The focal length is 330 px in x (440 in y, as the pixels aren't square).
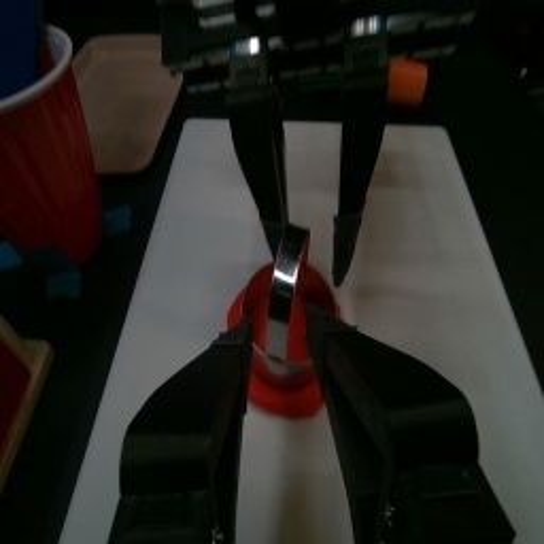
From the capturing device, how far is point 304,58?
15.2 centimetres

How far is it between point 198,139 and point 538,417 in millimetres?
304

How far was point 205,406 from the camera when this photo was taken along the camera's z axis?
0.261 feet

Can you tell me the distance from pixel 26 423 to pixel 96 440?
4.3cm

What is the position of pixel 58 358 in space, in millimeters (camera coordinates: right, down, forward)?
(-138, 41, 213)

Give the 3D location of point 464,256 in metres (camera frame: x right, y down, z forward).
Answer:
(0.142, -0.010, 0.244)

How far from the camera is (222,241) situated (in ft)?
0.843

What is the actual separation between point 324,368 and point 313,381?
0.218 feet

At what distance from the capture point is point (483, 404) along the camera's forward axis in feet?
0.624

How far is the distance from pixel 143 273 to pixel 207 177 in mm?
89

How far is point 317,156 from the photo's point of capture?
0.997 feet

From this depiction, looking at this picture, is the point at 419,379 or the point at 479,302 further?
the point at 479,302

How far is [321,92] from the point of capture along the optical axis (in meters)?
0.359

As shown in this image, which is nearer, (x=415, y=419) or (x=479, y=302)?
(x=415, y=419)

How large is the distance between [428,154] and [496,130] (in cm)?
8.5

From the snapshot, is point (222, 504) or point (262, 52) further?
point (262, 52)

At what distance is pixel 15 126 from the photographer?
0.174 metres

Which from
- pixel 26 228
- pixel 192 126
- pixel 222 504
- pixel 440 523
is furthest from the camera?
pixel 192 126

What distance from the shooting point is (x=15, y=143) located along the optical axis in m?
0.178

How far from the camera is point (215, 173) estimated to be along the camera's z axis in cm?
29.6

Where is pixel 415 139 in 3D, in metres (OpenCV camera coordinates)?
(0.136, -0.095, 0.312)

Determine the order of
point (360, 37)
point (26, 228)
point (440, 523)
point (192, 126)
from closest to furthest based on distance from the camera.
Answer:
point (440, 523) → point (360, 37) → point (26, 228) → point (192, 126)

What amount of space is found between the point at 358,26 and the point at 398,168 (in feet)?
0.569
